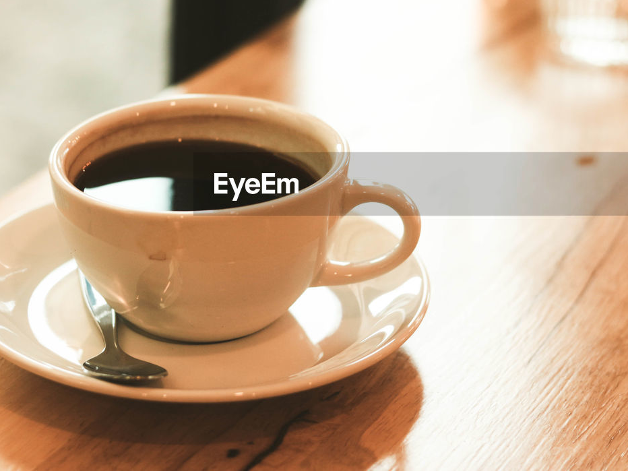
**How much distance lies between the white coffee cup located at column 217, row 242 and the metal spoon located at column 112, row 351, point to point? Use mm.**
Taking depth into account, the white coffee cup located at column 217, row 242 and the metal spoon located at column 112, row 351 are 49 mm apart.

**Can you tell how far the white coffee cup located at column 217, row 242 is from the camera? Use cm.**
The white coffee cup located at column 217, row 242 is at a depth of 38.1 cm.

